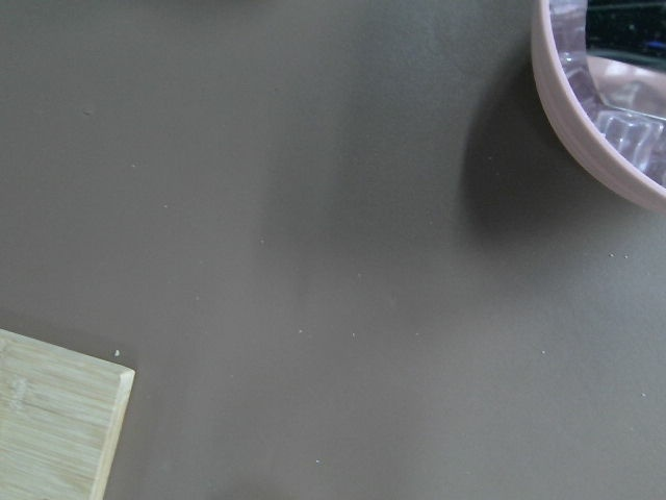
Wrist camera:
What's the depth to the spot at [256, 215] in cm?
30.5 cm
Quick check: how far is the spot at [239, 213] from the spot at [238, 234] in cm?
1.4 cm
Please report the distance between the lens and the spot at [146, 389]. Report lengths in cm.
30.4 cm
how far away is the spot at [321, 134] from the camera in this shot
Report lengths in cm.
30.5 cm
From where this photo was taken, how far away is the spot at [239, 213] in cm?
30.6 cm
